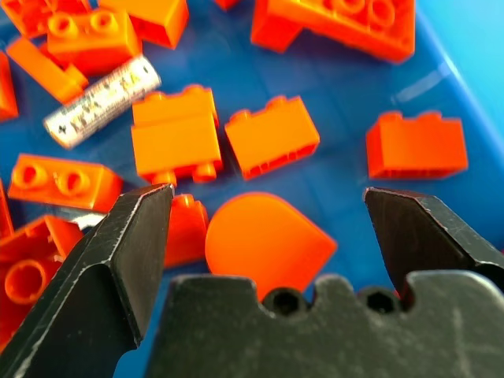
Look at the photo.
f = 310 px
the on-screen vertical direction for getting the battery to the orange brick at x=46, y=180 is down
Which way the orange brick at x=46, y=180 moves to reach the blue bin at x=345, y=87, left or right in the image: right.
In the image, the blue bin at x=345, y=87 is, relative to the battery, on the right.
